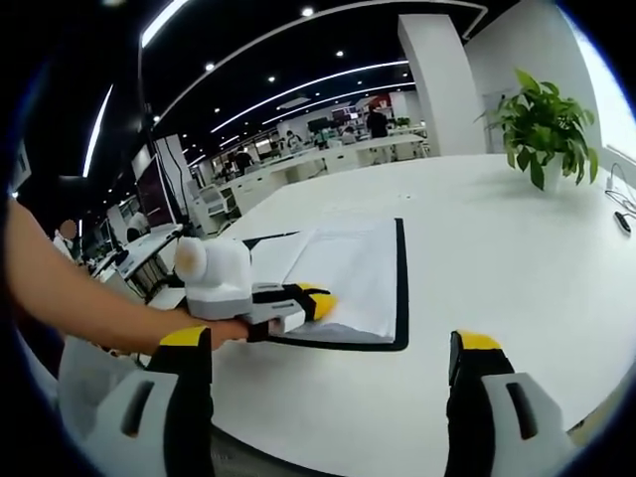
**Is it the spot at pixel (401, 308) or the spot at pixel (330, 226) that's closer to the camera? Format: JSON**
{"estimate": "spot at pixel (401, 308)"}

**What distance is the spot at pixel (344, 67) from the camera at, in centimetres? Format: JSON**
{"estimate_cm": 360.0}

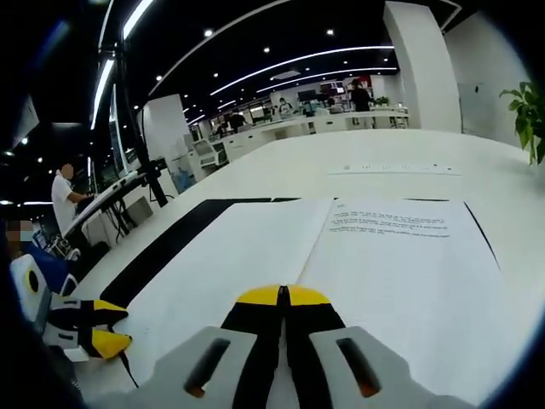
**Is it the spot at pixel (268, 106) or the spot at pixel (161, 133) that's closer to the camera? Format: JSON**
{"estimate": "spot at pixel (161, 133)"}

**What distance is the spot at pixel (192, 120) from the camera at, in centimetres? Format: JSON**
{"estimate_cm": 502.8}

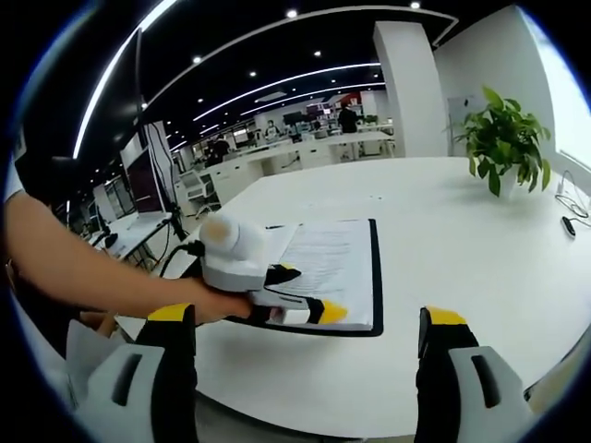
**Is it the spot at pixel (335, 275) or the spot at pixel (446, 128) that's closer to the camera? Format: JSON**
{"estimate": "spot at pixel (335, 275)"}

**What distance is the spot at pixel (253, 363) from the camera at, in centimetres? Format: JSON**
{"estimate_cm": 21.8}

